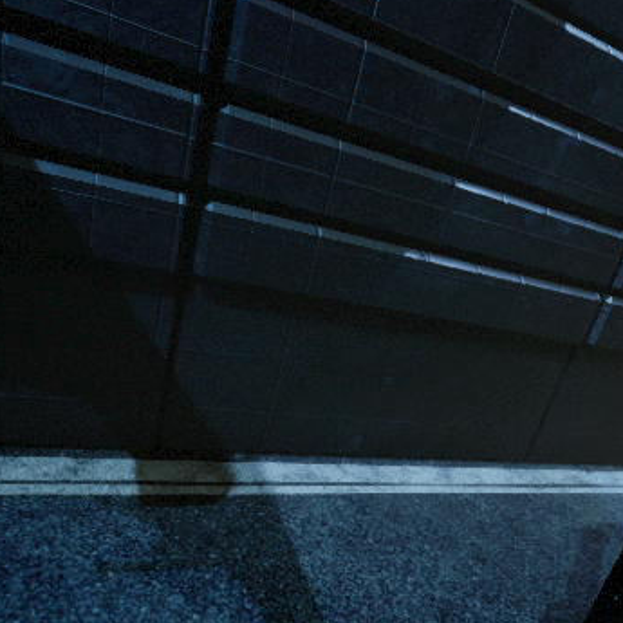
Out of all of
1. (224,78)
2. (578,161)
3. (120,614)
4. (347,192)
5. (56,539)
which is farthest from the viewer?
(578,161)

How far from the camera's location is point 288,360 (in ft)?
24.1

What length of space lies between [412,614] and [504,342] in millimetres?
4357

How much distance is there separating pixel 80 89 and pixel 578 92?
5.42 meters

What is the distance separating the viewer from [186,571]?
5.35 meters

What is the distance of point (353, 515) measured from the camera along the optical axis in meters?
6.81

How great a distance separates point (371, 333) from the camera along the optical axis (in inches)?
298

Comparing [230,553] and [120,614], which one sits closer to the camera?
[120,614]

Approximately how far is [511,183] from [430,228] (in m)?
1.22

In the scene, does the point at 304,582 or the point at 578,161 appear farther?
the point at 578,161

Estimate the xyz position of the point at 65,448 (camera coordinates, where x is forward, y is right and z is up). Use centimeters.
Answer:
(691, -280, -164)

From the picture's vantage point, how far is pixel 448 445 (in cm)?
866

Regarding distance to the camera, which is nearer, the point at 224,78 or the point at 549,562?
the point at 224,78

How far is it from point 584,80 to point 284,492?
6.13 metres

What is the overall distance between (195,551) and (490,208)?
17.2 feet

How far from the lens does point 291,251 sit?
21.9ft

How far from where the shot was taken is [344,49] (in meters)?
6.19

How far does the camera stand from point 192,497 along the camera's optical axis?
21.3ft

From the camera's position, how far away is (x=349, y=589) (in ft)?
18.1

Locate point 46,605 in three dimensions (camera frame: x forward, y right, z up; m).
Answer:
(4.68, -2.15, -2.42)

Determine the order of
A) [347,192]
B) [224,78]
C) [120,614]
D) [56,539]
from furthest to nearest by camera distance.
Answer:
[347,192], [224,78], [56,539], [120,614]

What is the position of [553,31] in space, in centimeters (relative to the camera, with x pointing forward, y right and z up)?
(676, 274, 306)

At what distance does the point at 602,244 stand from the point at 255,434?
5486 mm
